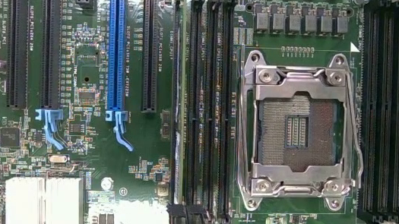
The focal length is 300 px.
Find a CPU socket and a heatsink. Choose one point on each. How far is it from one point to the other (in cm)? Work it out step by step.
CPU socket: at (299, 125), depth ≈ 19.3 cm
Heatsink: at (43, 213), depth ≈ 18.0 cm
Gap in the image plane ≈ 16.9 cm
Depth gap = 19.3 - 18.0 = 1.3 cm
Straight-line distance = √(gap in the image plane² + depth gap²) = √(16.9² + 1.3²) = 16.9 cm
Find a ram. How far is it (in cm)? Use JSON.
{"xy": [184, 86], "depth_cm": 18.7}
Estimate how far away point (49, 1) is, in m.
0.184
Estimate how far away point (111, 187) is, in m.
0.191
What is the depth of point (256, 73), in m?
0.190
